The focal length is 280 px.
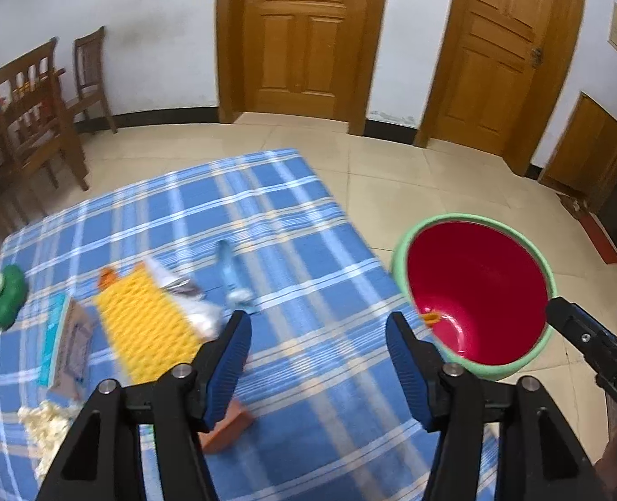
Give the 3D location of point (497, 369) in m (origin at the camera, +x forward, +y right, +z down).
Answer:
(0.225, 0.200, 0.129)

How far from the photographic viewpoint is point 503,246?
1.155 ft

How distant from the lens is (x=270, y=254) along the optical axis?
27.2 cm

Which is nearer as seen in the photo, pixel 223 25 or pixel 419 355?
pixel 419 355

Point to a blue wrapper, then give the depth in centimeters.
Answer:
(230, 272), 25.1 centimeters

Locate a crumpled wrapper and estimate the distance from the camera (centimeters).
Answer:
(190, 303), 18.8 centimeters

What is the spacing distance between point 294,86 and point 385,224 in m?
1.219

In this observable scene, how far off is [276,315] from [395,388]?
11.6 centimetres

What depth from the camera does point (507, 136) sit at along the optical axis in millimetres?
1621

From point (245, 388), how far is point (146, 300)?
9.7cm

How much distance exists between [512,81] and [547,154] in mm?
629

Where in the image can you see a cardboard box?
(69,348)

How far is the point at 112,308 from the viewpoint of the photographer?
0.152m

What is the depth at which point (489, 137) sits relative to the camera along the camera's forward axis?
166.4 cm

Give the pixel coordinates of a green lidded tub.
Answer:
[6, 296]

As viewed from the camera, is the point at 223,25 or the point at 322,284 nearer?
the point at 322,284

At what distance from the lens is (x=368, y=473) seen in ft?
0.475

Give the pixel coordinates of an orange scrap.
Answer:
[430, 317]

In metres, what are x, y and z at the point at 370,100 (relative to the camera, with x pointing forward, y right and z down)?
(1.471, 0.371, -0.911)

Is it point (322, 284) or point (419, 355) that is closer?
point (419, 355)

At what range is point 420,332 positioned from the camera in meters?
0.222

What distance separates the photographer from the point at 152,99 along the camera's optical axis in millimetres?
1569

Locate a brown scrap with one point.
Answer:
(228,431)
